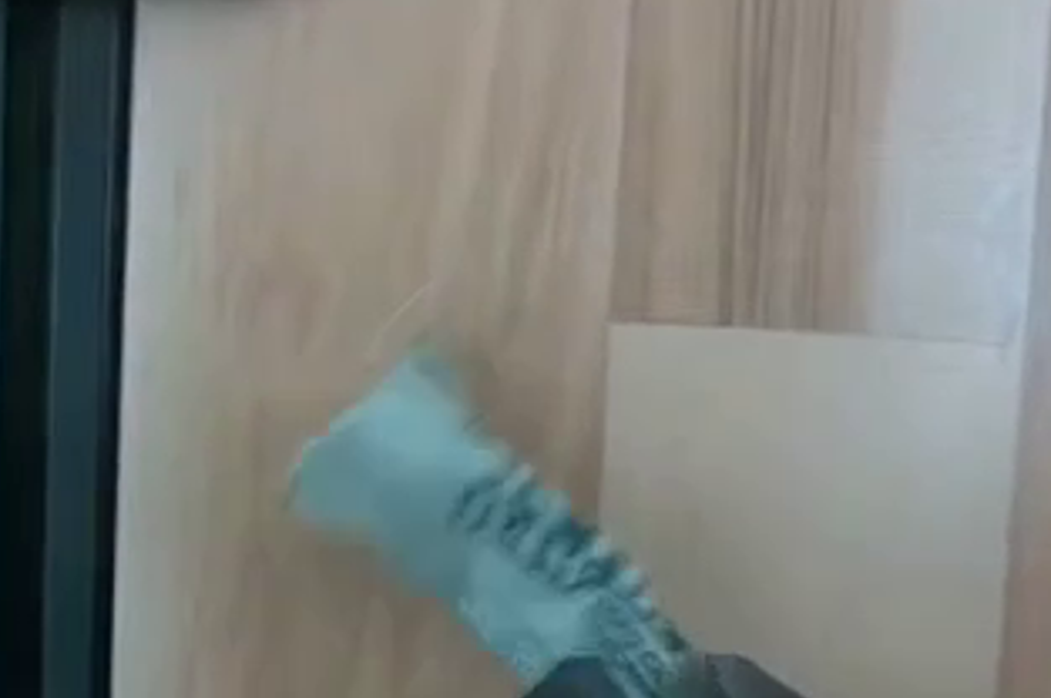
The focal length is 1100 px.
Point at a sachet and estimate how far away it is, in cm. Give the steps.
Location: (481, 531)
Endpoints: (341, 413), (670, 683)
Apparent size = √((670 - 341)² + (683 - 413)²) = 426 px
Real size ≈ 4.5 cm
Distance = focal length × real size / apparent size = 1100 × 4.5 / 426 = 11.6 cm
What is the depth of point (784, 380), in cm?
11.6
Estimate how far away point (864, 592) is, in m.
0.12
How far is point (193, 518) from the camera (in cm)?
12.2
